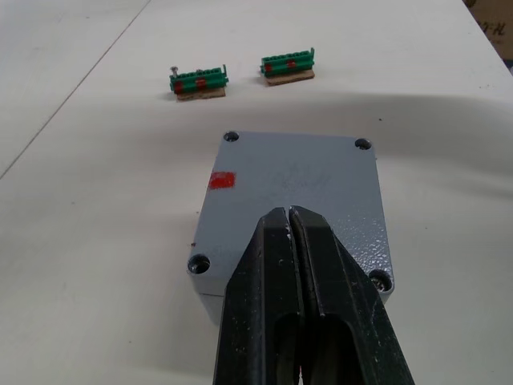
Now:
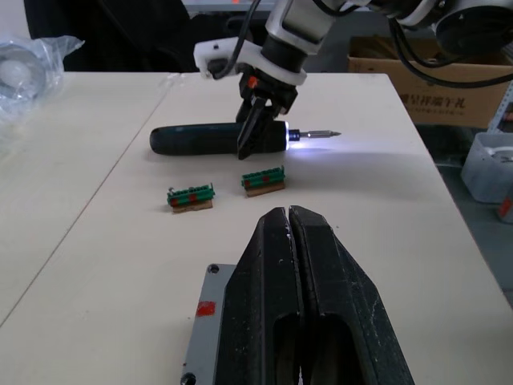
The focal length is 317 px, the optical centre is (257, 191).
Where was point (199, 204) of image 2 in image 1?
[209, 91]
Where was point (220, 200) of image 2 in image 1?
[234, 87]
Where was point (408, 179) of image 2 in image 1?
[466, 72]
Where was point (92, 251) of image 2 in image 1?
[78, 140]
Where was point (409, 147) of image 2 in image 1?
[466, 39]
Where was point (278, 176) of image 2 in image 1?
[306, 61]
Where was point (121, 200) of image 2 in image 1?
[114, 88]
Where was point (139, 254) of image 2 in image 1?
[136, 144]
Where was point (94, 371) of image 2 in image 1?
[79, 268]
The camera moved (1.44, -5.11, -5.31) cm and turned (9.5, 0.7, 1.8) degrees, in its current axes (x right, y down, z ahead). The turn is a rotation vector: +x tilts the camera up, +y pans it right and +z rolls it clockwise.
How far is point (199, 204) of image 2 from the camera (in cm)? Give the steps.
Match in image 1: (209, 91)
Lens distortion: small
With the camera's turn undone = (209, 91) rotated by (-9.5, -0.7, -1.8) degrees = (205, 148)
Disparity in y = 148 - 204 = -56 px
Pixels from centre = 148 - 191 = -43 px
Depth = (focal length * move down - pixels from centre * move ahead) / disparity = (317 * (-5.11) - (-43) * (-5.31)) / (-56) = (-1619.87 - 228.33) / (-56) = -1848.2 / (-56) = 33.0 cm
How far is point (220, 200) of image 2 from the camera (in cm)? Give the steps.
Match in image 1: (234, 87)
Lens distortion: small
With the camera's turn undone = (234, 87) rotated by (-9.5, -0.7, -1.8) degrees = (229, 143)
Disparity in y = 143 - 200 = -57 px
Pixels from centre = 143 - 191 = -48 px
Depth = (focal length * move down - pixels from centre * move ahead) / disparity = (317 * (-5.11) - (-48) * (-5.31)) / (-57) = (-1619.87 - 254.88) / (-57) = -1874.75 / (-57) = 32.9 cm
